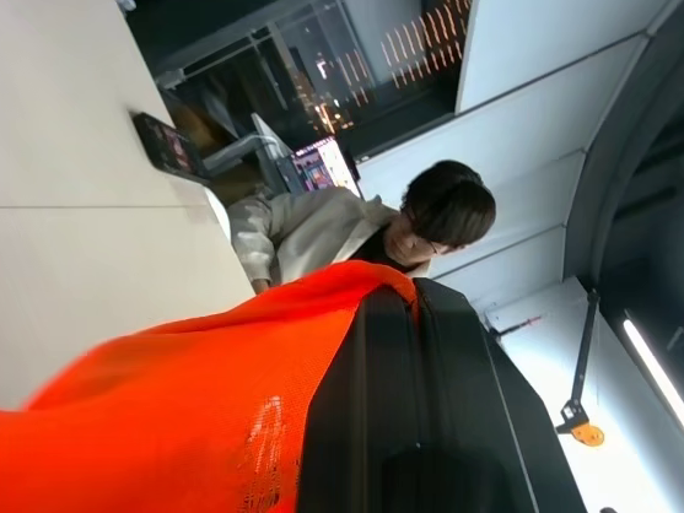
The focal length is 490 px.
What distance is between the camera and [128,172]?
0.496 m

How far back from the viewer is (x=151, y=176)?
547mm

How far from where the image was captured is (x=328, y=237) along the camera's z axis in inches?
40.87

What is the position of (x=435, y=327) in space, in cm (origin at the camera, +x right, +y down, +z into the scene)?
(1.5, 1.1, 7.6)

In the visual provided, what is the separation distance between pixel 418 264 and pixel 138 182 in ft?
2.030

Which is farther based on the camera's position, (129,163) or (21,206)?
(129,163)

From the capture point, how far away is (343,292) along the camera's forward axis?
11.8 centimetres

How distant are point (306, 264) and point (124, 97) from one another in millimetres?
530

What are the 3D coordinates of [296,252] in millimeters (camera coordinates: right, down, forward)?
(-96, -9, 1041)

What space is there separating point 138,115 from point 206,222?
6.04 inches

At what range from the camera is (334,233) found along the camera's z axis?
3.407 feet

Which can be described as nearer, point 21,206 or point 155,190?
point 21,206

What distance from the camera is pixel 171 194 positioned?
1.891 feet

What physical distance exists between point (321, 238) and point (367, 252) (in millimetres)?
105

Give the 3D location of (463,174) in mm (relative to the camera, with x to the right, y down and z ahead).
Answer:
(233, -156, 922)

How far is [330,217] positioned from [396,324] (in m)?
0.990

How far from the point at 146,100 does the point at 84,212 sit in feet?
0.982

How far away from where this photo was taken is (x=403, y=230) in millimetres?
961

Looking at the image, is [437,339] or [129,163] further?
[129,163]

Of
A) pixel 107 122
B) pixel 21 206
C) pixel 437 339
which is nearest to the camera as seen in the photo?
pixel 437 339

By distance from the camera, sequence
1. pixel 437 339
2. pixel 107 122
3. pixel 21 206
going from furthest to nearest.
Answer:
pixel 107 122 → pixel 21 206 → pixel 437 339

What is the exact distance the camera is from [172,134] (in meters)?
0.637

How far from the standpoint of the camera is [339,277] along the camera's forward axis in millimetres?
118
